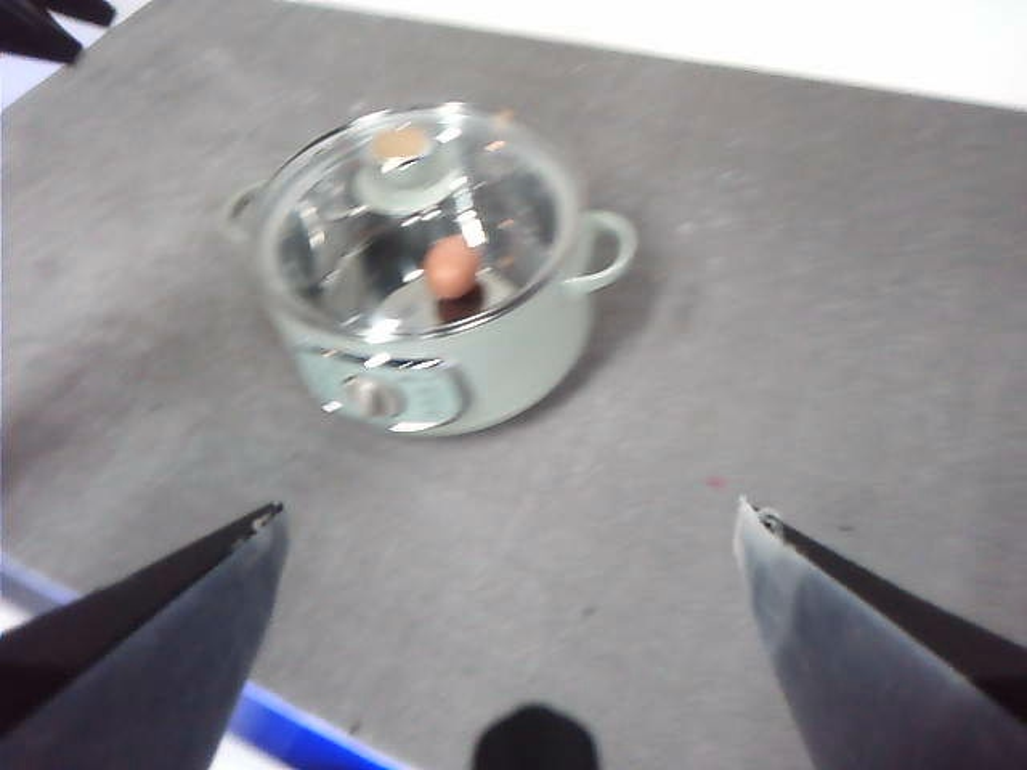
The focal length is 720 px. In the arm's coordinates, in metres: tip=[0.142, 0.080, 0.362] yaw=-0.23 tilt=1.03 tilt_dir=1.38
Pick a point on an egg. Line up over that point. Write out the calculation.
Egg: at (453, 268)
Where the gripper would land: below the image
Error right in the image: about -0.071 m
Error up in the image: about 0.347 m
Image right, in the arm's axes = (cos(yaw), sin(yaw)) = (cos(-0.23), sin(-0.23)) = (0.974, -0.228)
Image up, in the arm's axes = (-sin(yaw), cos(yaw)) = (0.228, 0.974)
Move = error right * image right + error up * image up = -0.071 * (0.974, -0.228) + 0.347 * (0.228, 0.974) = (0.010, 0.354) m
Target = tip + move = (0.142, 0.080) + (0.010, 0.354) = (0.152, 0.434) m
Distance to move = sqrt(0.010^2 + 0.354^2) = 0.354 m
Lined up before the move (within 0.02 m)? 0.354 >= 0.02, so no
